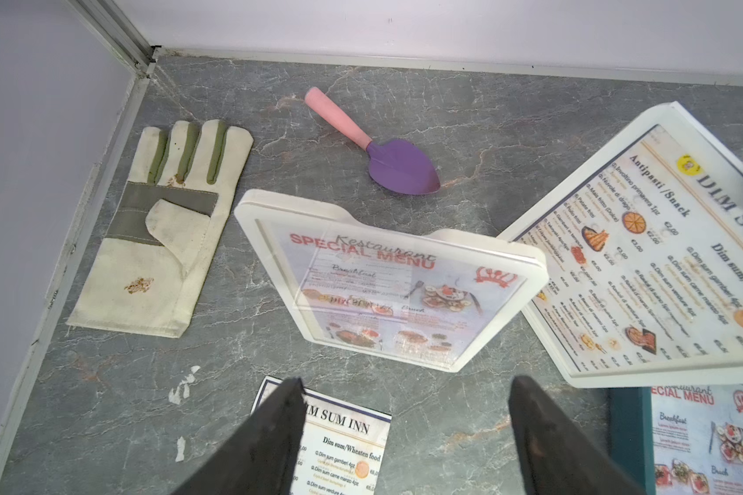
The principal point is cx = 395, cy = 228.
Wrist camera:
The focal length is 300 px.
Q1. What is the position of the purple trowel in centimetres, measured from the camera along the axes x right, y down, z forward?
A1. (0.2, -7.3, 39.3)

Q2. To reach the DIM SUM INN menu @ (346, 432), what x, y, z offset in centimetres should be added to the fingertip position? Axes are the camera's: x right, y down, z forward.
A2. (-5.6, 14.5, 20.7)

